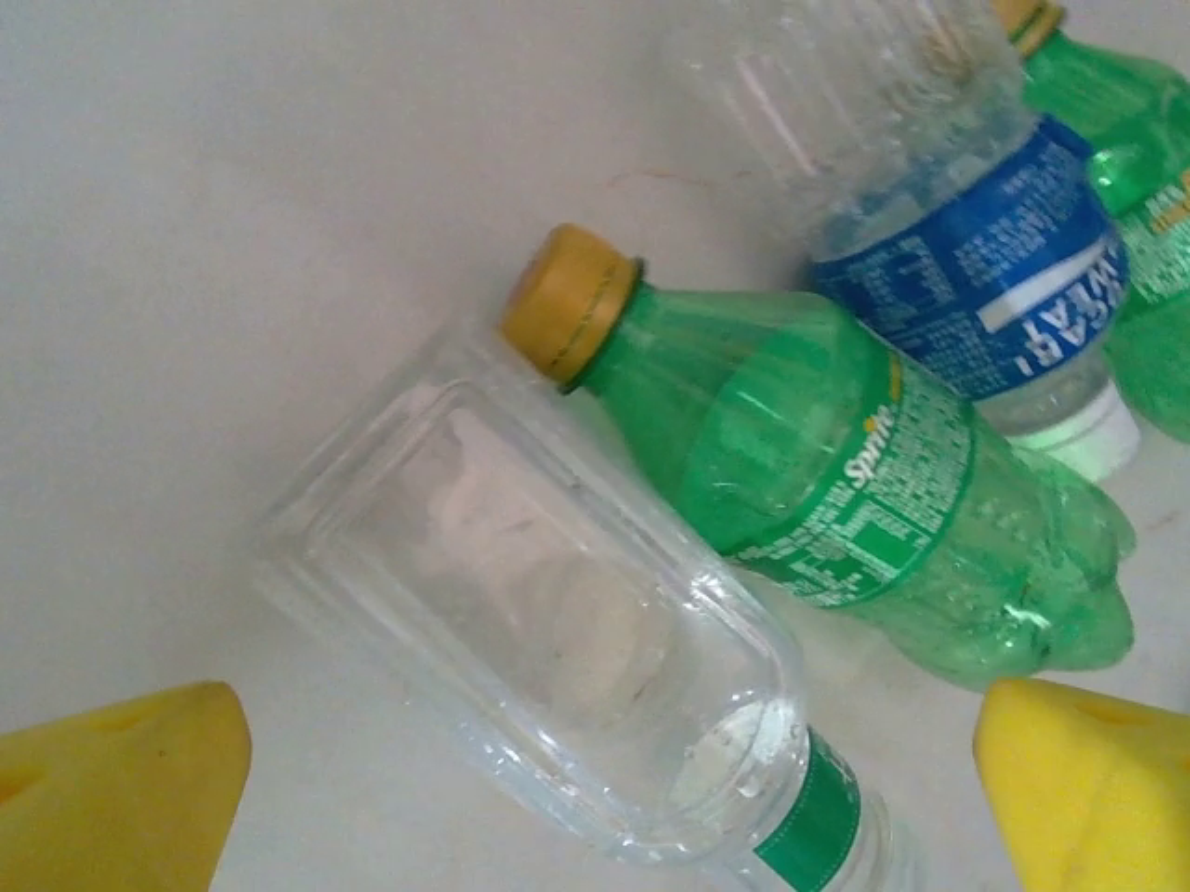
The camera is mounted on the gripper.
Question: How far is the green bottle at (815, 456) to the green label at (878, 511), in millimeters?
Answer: 18 millimeters.

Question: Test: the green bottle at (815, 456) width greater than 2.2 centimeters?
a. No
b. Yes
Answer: b

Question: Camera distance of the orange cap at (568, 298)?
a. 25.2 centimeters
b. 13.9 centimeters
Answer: b

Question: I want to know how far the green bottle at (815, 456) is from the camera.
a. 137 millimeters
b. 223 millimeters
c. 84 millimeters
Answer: a

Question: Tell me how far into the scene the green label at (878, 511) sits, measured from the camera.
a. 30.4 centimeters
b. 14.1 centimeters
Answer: b

